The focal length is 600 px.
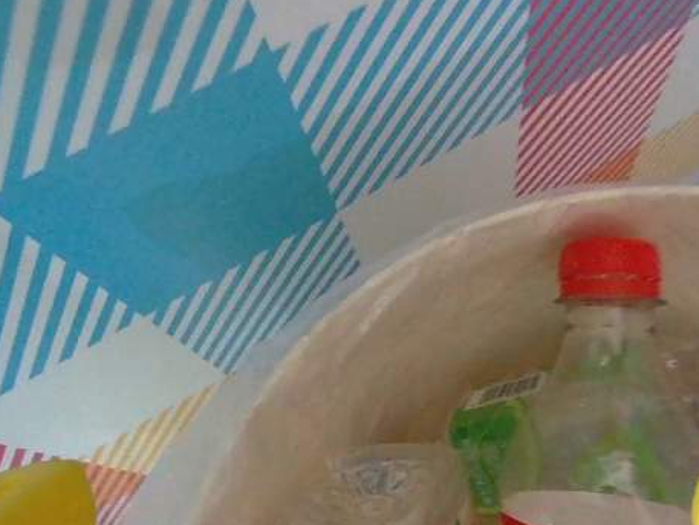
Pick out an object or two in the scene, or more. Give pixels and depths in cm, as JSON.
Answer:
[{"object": "red-capped bottle", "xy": [607, 400], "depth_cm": 17.4}]

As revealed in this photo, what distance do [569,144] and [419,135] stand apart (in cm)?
10.2

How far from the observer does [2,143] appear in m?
0.152

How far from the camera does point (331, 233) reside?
0.822 feet

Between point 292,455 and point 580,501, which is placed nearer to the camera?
point 580,501

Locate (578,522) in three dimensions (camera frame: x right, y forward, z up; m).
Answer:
(0.061, 0.154, -0.069)

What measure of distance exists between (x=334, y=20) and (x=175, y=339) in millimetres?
151

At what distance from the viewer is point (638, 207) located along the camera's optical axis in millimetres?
171

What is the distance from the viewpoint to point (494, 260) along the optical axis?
0.188 metres

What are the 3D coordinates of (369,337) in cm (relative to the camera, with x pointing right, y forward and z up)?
(0.6, 18.1, -2.3)

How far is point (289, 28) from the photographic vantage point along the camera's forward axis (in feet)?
0.531

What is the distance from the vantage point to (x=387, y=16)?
0.173 m

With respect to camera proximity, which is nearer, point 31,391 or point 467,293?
point 467,293

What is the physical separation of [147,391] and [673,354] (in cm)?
23.1

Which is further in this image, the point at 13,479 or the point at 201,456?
the point at 201,456

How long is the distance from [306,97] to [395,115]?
0.126 ft

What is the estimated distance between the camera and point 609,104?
27.5 cm

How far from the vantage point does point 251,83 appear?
171mm
